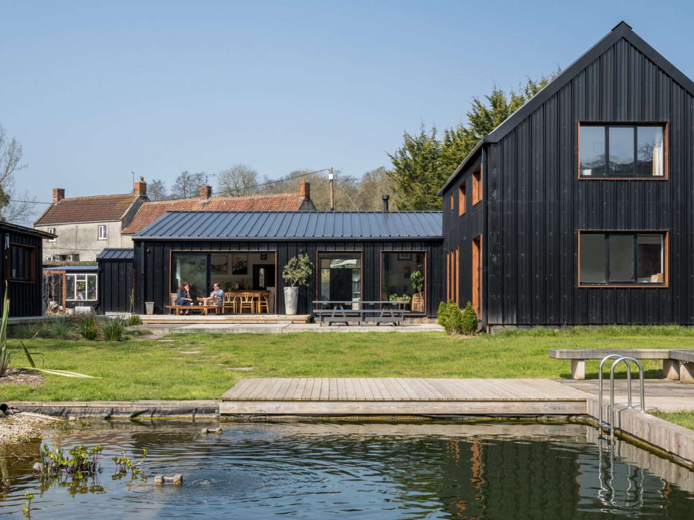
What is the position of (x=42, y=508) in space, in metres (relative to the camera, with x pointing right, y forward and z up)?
(-2.18, 5.34, -1.78)

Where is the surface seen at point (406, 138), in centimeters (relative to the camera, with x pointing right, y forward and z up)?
(351, 4443, 725)

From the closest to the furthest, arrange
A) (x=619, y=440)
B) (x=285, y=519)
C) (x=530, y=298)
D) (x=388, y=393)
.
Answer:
(x=285, y=519) → (x=619, y=440) → (x=388, y=393) → (x=530, y=298)

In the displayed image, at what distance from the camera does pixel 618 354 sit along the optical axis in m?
8.80

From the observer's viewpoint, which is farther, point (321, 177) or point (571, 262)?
point (321, 177)

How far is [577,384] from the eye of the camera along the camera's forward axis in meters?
10.0

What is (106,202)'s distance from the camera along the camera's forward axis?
5303 cm

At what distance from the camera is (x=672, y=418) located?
7252mm

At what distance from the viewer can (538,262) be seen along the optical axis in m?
17.9

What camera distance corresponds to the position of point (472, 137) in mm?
38975

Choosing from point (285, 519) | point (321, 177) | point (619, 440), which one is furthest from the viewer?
point (321, 177)

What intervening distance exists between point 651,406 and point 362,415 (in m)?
3.11

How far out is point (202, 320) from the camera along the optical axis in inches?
898

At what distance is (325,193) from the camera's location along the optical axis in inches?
2331

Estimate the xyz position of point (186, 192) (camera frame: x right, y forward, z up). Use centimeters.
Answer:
(-1564, 7248, 654)

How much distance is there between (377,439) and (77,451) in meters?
2.81

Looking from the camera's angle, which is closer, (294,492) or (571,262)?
(294,492)

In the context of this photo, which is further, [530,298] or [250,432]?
[530,298]

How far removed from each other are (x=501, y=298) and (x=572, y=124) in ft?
15.0

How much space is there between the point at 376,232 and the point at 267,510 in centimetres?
2036

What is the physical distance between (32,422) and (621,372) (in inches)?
334

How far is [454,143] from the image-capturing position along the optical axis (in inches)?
1617

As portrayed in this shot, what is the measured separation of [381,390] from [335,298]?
1665cm
